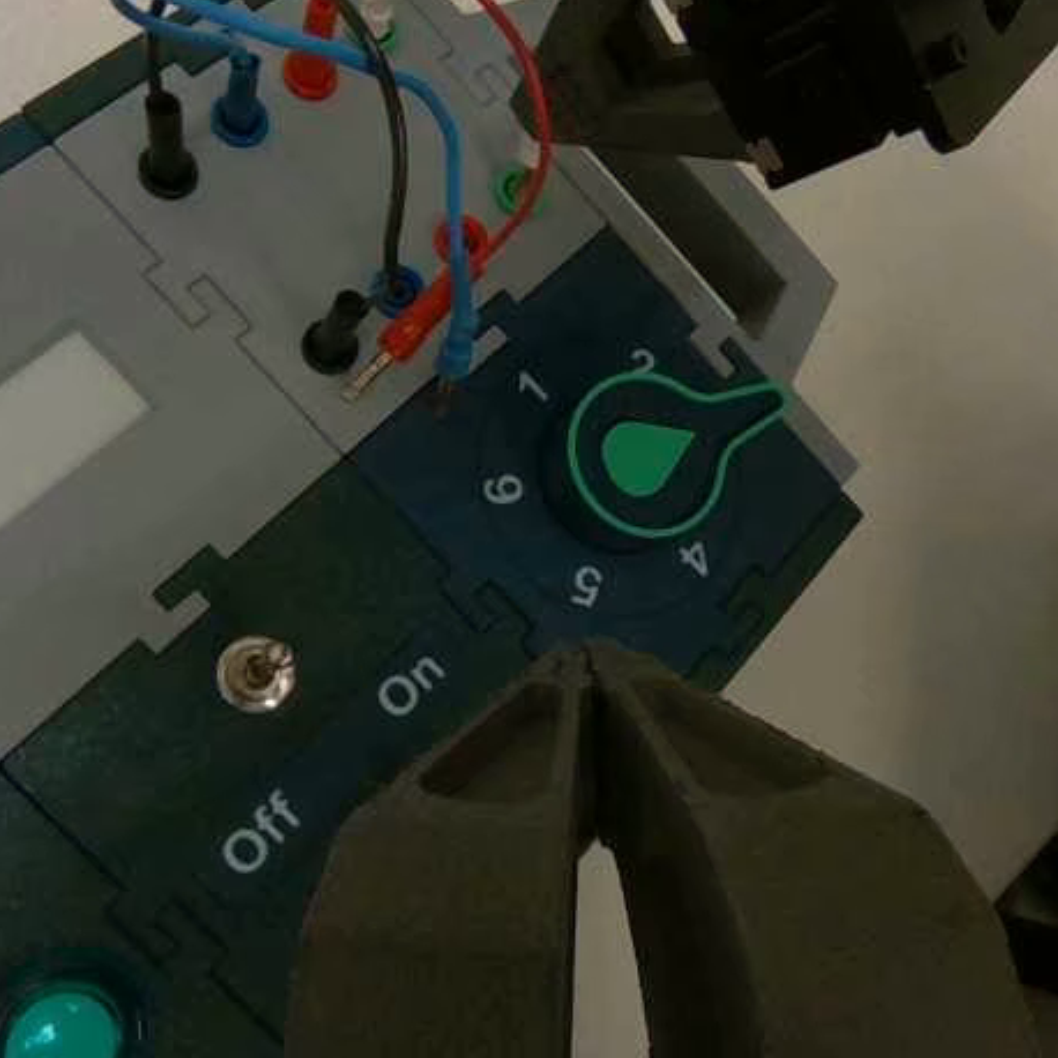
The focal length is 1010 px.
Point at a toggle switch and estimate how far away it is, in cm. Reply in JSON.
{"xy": [257, 675], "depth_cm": 22.3}
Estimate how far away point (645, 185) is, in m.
0.28
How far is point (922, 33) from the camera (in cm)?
12.2
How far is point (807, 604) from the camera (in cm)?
36.5
